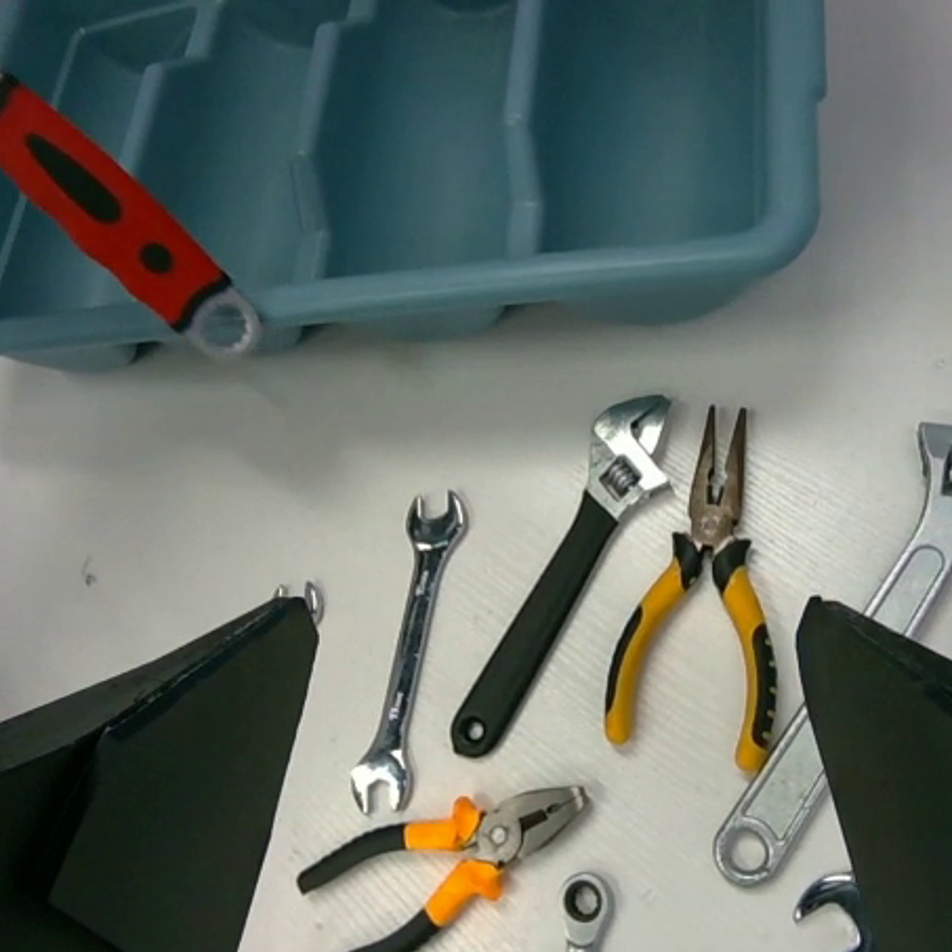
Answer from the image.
Operator: left or right for the large silver adjustable wrench at (925, 557)
Robot: Right, I think.
Operator: left or right of the jaws: the small silver open-end wrench at (410, 642)
Robot: The small silver open-end wrench at (410, 642)? left.
Operator: For alignment with the black-handled adjustable wrench at (543, 610), what lateral step should the arm take?
Robot: Close to 0.4 centimetres to the left.
Operator: Robot, how far forward along the gripper's axis is the black-handled adjustable wrench at (543, 610) from your fingertips?
Robot: 13.0 centimetres along the approach axis.
Operator: How far forward of the tool tip is the large silver adjustable wrench at (925, 557), along the tool axis?
Robot: About 12.5 centimetres.
